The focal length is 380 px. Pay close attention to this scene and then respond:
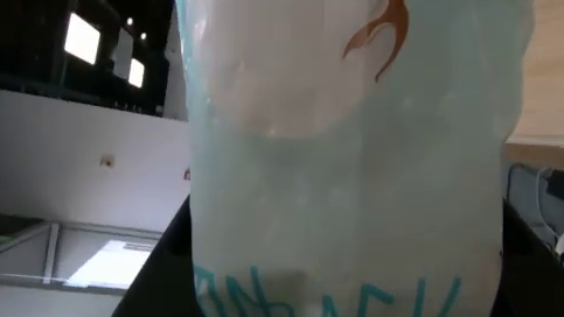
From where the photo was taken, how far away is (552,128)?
295mm

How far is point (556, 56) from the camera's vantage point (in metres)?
0.299

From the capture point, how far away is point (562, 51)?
0.293 meters

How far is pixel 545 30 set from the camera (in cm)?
31.3
